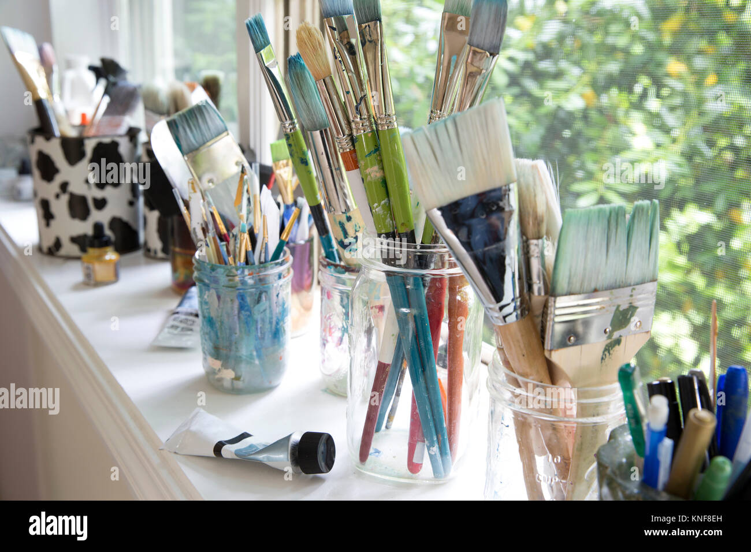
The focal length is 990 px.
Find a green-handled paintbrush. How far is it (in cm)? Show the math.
Position in the image: (290, 130)
Edge pixels: (254, 15), (335, 261)
Size in the image = √((335 − 254)² + (261 − 15)²) = 259 px
Actual size ≈ 21.7 cm
Depth = focal length × actual size ÷ size in the image = 990 × 21.7 ÷ 259 = 82.9 cm
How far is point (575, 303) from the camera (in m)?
0.63
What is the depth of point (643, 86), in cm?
80.2
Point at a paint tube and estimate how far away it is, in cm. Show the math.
Position in the image: (252, 447)
Edge pixels: (173, 433), (334, 457)
Size in the image = √((334 − 173)² + (457 − 433)²) = 163 px
Actual size ≈ 12.9 cm
Depth = focal length × actual size ÷ size in the image = 990 × 12.9 ÷ 163 = 78.3 cm
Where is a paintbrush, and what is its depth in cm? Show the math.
Position in the image: (482, 224)
Edge pixels: (449, 116), (533, 486)
Size in the image = √((533 − 449)² + (486 − 116)²) = 379 px
Actual size ≈ 24.2 cm
Depth = focal length × actual size ÷ size in the image = 990 × 24.2 ÷ 379 = 63.2 cm
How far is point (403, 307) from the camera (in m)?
0.72
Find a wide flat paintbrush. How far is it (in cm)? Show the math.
Position in the image: (598, 311)
Edge pixels: (569, 498), (616, 205)
Size in the image = √((616 − 569)² + (498 − 205)²) = 297 px
Actual size ≈ 19.0 cm
Depth = focal length × actual size ÷ size in the image = 990 × 19.0 ÷ 297 = 63.3 cm
